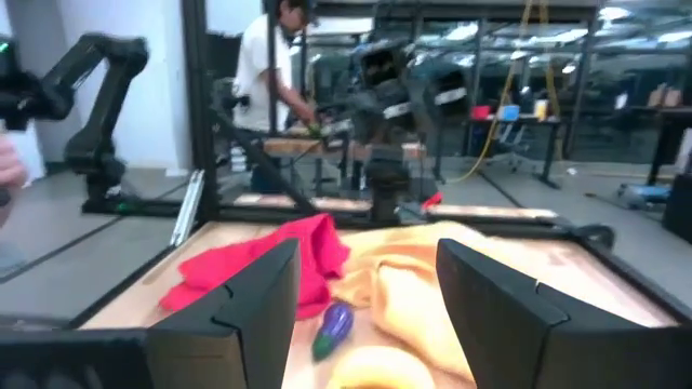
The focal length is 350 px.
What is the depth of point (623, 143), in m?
4.196
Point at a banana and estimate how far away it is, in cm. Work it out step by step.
Pixel: (375, 366)
Edge pixels: (334, 367), (426, 367)
Size in pixels = 426 − 334 = 92 px
Actual size ≈ 8.7 cm
Distance = focal length × actual size / size in pixels = 350 × 8.7 / 92 = 33.1 cm
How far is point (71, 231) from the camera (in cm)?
259.5
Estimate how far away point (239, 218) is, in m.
0.724
